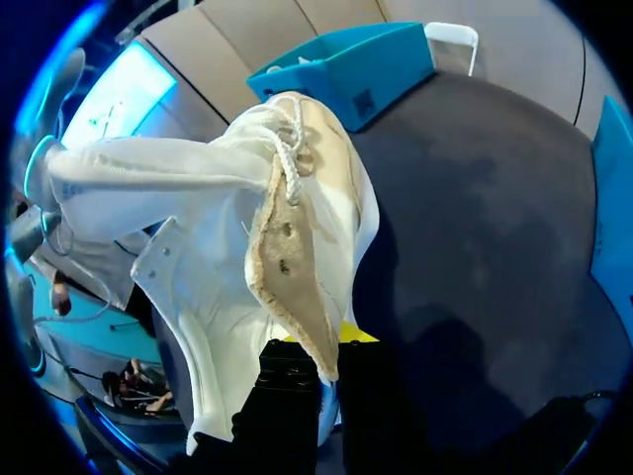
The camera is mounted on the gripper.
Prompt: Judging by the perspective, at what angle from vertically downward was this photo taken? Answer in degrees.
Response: about 38°

